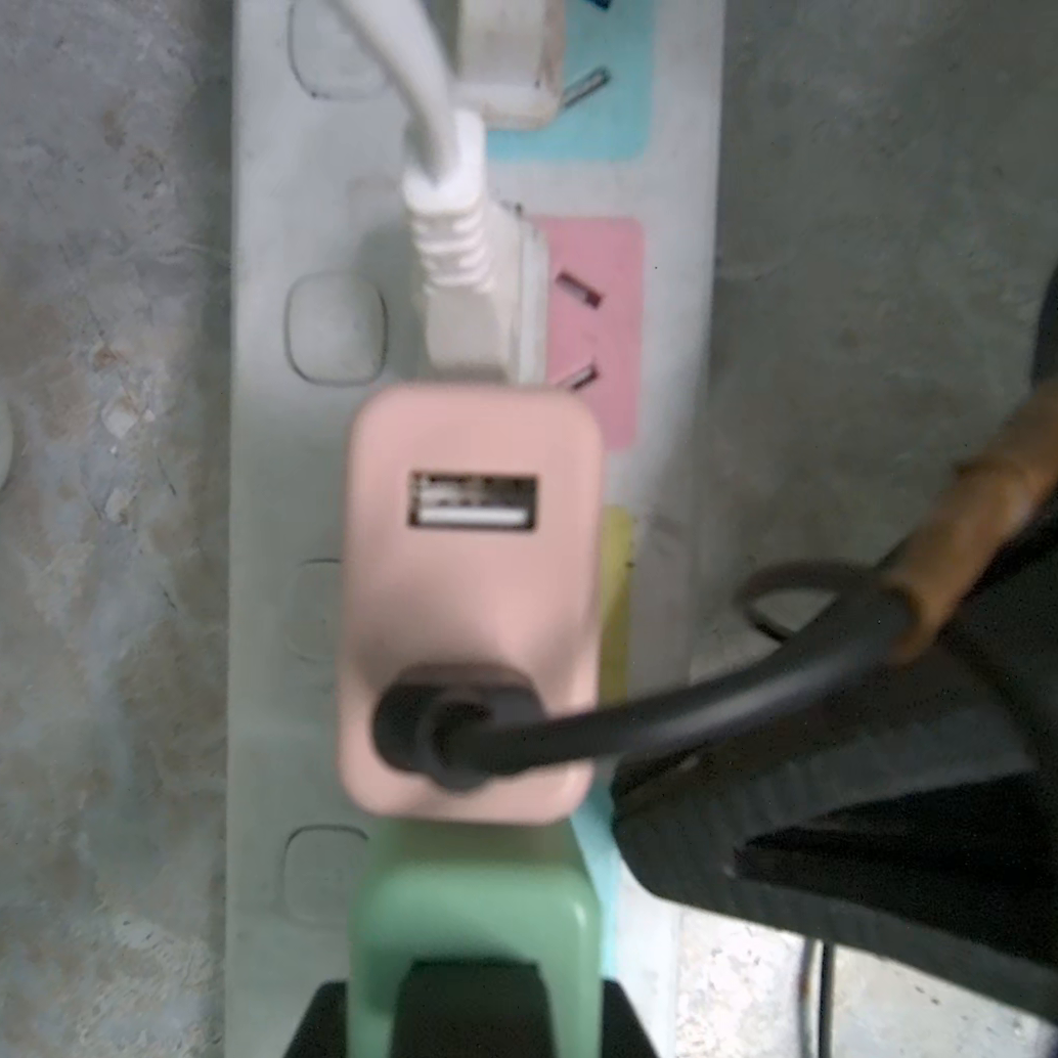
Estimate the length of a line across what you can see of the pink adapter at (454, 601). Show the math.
Real size ≈ 2.7 cm
Opposite edges: (343, 597), (598, 608)
Apparent size = √((598 − 343)² + (608 − 597)²) = 255 px
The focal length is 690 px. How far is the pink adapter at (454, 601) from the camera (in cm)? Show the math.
Depth = focal length × real size / apparent size = 690 × 2.7 / 255 = 7.3 cm
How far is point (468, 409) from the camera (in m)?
0.070
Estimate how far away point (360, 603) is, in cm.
7.2
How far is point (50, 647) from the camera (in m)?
0.144
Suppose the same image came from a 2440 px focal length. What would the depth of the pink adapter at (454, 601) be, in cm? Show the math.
Depth = focal length × real size / apparent size = 2440 × 2.7 / 255 = 25.8 cm
